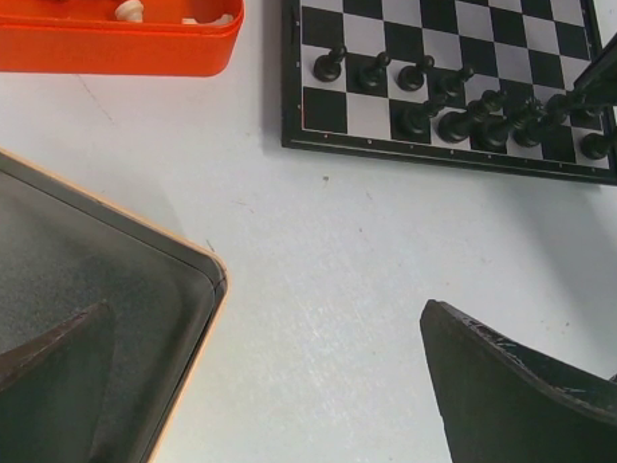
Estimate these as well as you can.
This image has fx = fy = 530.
Based on this photo, what's the distance between the metal tin @ column 2, row 261 and pixel column 467, row 246? 33.8 centimeters.
Based on this photo, what's the distance between pixel column 129, row 193 and pixel column 319, row 43? 18.6 centimeters.
Based on this photo, what's the distance between pixel column 94, row 34 and pixel column 585, row 338? 43.8 centimeters.
Based on this photo, what's the distance between pixel column 101, row 250 and pixel column 103, row 55? 13.1 centimeters.
What's the distance to the metal tin @ column 2, row 261 from the camera position? 30.9 centimeters.
Which of the two, pixel column 467, row 246 or pixel column 103, row 55, is further from the camera? Pixel column 467, row 246.
what is distance of pixel column 319, row 43 to the camera 40.7 centimeters.
Which lies at a shorter distance from the camera: pixel column 585, row 338 or pixel column 94, row 34? Pixel column 94, row 34.
